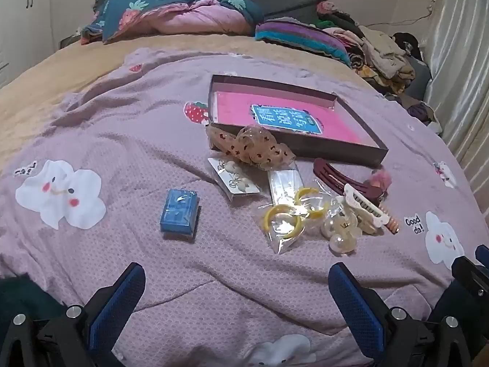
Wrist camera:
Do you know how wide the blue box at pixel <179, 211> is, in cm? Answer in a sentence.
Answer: The span of the blue box at pixel <179, 211> from edge to edge is 3.3 cm.
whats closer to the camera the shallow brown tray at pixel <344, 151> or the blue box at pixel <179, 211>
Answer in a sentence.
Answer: Comparing how far the shallow brown tray at pixel <344, 151> and the blue box at pixel <179, 211> are from the camera, the nearer is the blue box.
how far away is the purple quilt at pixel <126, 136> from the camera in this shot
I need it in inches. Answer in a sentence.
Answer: The z-distance from the camera to the purple quilt at pixel <126, 136> is 11.0 in.
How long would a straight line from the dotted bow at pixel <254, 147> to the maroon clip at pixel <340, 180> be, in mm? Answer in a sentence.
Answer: The Euclidean distance from the dotted bow at pixel <254, 147> to the maroon clip at pixel <340, 180> measures 140 mm.
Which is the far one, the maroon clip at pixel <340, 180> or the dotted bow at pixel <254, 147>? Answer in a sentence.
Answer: Of the pair the maroon clip at pixel <340, 180> and the dotted bow at pixel <254, 147>, the one farther out is the maroon clip.
